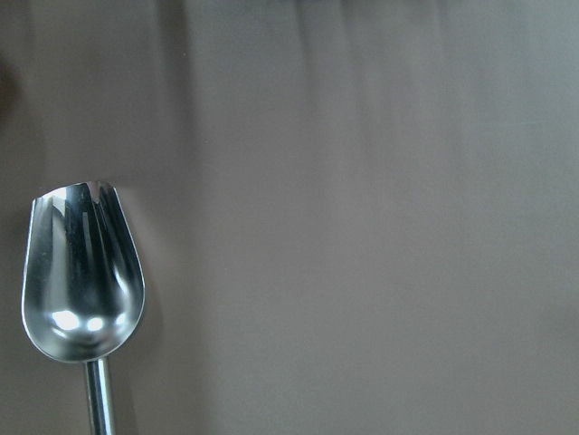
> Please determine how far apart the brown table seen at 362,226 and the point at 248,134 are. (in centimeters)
roughly 13.2 cm
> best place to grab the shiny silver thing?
By its handle
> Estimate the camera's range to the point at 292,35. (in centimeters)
That's 37.8 cm.
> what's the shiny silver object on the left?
It's a metal scoop.
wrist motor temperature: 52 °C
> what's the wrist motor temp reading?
The wrist motor is at 52 °C.
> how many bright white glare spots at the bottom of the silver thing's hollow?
Two
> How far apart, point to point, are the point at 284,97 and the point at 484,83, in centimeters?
18.4 cm or so.
